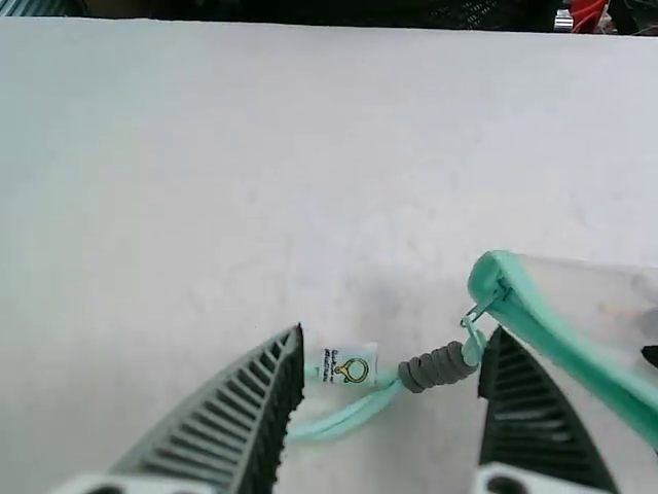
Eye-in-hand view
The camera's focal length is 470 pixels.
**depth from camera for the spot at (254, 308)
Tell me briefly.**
Close to 265 millimetres.

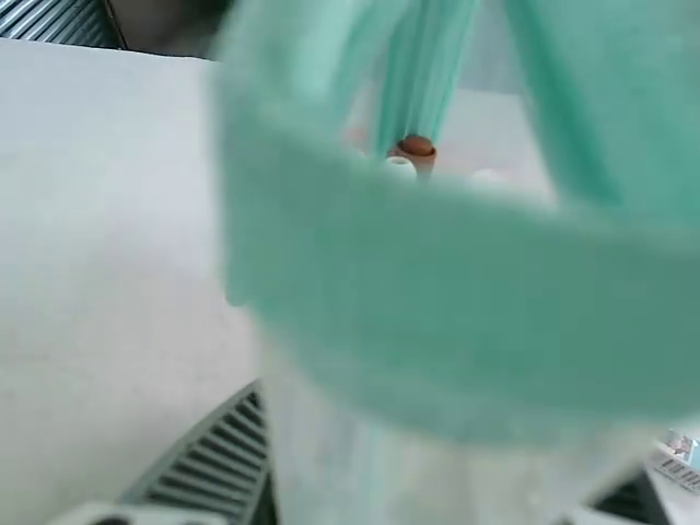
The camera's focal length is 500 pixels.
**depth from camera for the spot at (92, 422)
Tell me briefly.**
Close to 208 millimetres.

